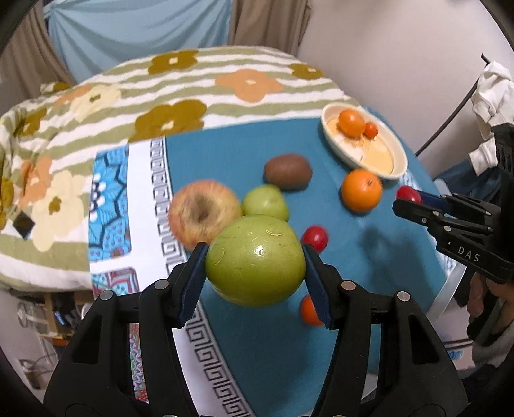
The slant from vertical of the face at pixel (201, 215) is 73 degrees.
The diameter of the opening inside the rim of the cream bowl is 19.2 centimeters.
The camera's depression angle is 61 degrees.
